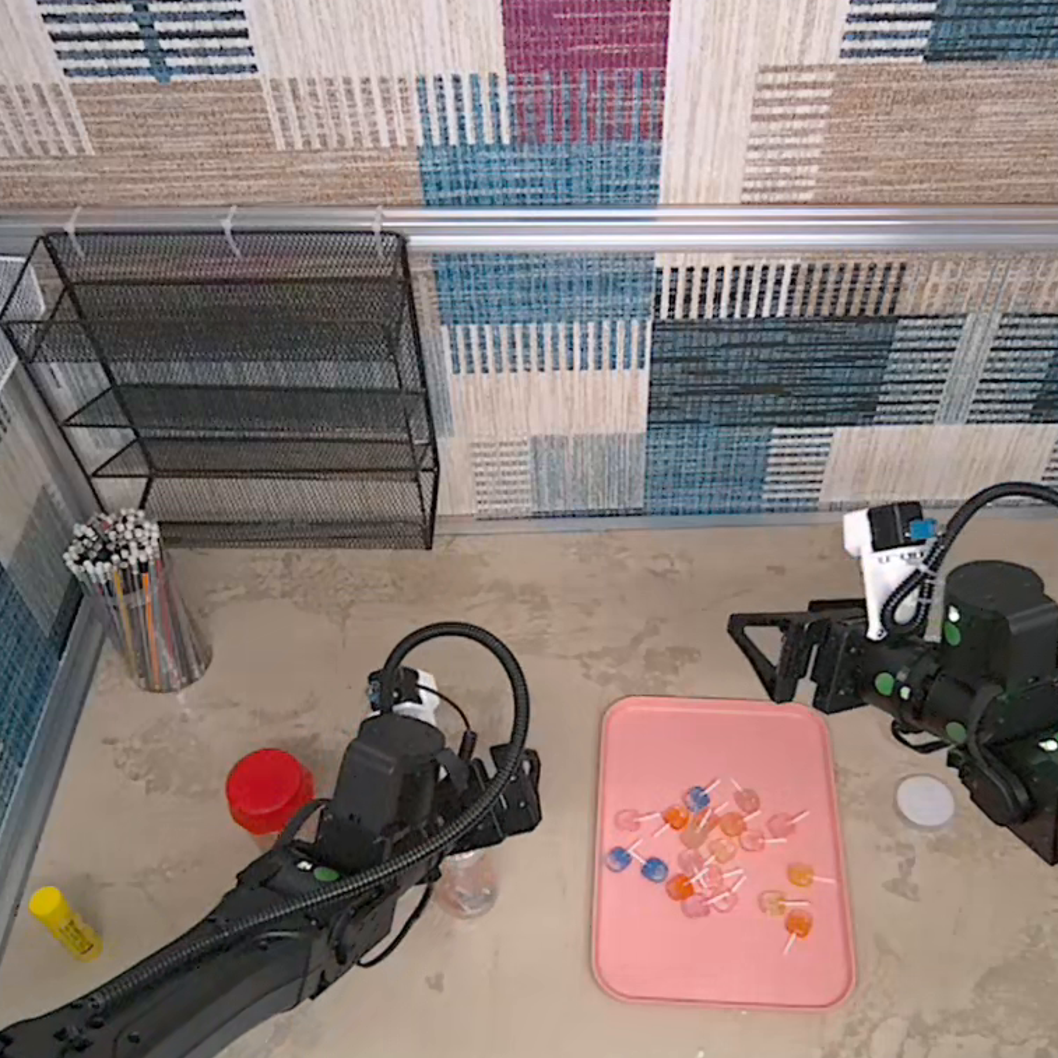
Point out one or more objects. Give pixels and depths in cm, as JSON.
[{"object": "white jar lid", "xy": [920, 800], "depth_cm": 99.8}, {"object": "cup of coloured pencils", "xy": [123, 552], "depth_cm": 95.9}, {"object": "black wire shelf rack", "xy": [232, 389], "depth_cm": 112.5}, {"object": "pile of lollipop candies", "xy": [712, 847], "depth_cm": 96.8}, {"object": "yellow lid jar", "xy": [49, 903], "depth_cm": 84.6}]
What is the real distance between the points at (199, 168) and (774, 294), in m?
0.549
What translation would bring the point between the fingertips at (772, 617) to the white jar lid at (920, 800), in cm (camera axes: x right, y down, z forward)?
17.2, 17.1, 17.5
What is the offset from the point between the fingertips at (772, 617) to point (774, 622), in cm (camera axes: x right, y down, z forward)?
-1.3, 0.5, -8.2
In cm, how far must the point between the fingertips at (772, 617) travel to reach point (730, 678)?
28.1
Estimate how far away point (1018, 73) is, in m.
0.880
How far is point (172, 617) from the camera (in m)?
1.031
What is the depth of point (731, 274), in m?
1.039
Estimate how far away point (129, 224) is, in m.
0.944
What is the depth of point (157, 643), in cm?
103.9
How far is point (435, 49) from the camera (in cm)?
85.4
